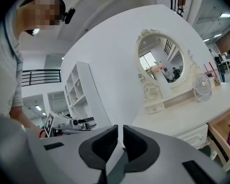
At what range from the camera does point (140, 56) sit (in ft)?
2.05

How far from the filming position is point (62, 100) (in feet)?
13.62

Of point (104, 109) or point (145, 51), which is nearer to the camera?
point (145, 51)

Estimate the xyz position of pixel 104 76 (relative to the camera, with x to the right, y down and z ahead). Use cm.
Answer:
(-15.9, -23.9, 96.0)

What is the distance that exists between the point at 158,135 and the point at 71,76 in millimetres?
1638

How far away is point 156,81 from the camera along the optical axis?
1.753 ft

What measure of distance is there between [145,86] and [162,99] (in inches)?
8.75

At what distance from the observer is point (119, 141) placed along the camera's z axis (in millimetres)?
930

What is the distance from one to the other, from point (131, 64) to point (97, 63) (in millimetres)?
615

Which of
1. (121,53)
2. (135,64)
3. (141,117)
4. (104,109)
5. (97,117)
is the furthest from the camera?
(104,109)

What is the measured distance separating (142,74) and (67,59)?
257.1 cm

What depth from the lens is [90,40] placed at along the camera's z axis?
3.648 feet

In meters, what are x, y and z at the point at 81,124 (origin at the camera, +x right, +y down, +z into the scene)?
(-0.484, 0.462, 0.780)

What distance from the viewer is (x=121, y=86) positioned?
32.39 inches

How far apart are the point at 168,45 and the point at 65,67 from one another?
9.902 ft

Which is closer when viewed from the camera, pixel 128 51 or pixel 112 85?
pixel 128 51

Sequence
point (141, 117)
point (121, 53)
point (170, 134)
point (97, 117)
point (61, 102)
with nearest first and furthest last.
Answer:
point (170, 134) → point (141, 117) → point (121, 53) → point (97, 117) → point (61, 102)

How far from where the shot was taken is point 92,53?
109.5 centimetres

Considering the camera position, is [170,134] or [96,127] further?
[96,127]

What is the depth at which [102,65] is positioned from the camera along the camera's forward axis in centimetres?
97.4

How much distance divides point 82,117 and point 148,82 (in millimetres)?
1481

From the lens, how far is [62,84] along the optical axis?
2.40m

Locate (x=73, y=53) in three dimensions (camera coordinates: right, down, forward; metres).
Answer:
(-1.329, -1.224, 1.609)
